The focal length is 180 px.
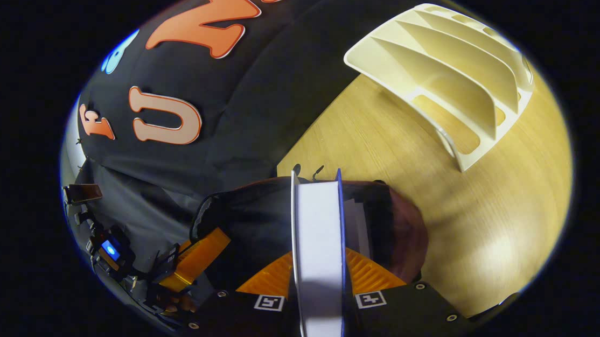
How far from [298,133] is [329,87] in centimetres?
22.2

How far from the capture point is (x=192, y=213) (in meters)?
0.58

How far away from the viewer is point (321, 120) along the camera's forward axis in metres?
0.57

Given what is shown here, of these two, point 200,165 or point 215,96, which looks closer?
point 215,96

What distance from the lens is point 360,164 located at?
1.267 ft

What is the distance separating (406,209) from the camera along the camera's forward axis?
8.81 inches

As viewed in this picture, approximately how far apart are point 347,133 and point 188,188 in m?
0.64

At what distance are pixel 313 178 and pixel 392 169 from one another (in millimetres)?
248

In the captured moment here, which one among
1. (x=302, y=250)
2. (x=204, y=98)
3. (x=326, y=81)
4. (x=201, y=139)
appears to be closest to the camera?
(x=302, y=250)

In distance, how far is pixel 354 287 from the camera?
2.82 inches

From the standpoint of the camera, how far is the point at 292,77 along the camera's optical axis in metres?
0.40

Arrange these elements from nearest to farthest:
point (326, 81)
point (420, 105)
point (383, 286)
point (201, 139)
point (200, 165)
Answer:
1. point (383, 286)
2. point (420, 105)
3. point (326, 81)
4. point (201, 139)
5. point (200, 165)

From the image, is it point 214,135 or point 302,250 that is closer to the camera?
point 302,250

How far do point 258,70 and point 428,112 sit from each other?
397 millimetres

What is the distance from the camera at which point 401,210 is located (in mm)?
226

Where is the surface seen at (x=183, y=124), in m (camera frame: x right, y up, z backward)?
(-0.374, 0.163, -0.439)

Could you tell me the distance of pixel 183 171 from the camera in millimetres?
625

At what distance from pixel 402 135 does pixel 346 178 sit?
180 millimetres

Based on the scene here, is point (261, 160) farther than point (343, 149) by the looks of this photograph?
Yes

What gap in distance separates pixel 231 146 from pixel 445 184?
62.8 cm

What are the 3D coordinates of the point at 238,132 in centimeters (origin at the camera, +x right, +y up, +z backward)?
(-20.4, 13.6, -53.8)

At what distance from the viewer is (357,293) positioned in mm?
65

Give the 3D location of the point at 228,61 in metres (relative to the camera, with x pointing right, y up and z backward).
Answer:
(-0.176, 0.292, -0.309)
